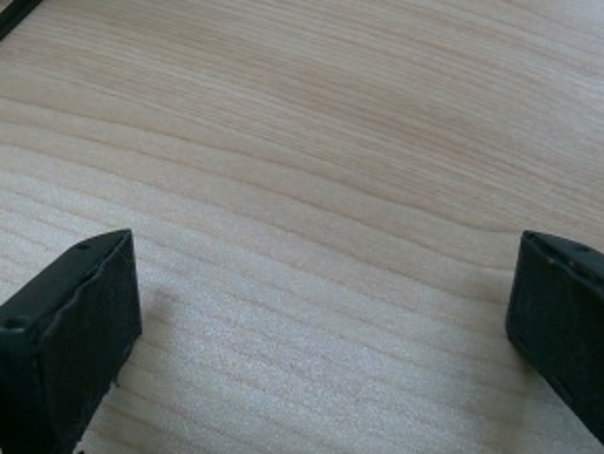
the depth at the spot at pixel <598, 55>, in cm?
14.5 centimeters

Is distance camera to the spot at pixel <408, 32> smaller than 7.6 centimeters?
no

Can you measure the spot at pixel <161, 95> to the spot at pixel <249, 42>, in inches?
1.3 inches

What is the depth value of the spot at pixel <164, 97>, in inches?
5.2 inches

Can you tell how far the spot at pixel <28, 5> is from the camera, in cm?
14.8 centimeters

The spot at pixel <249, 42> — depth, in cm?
14.4 centimeters

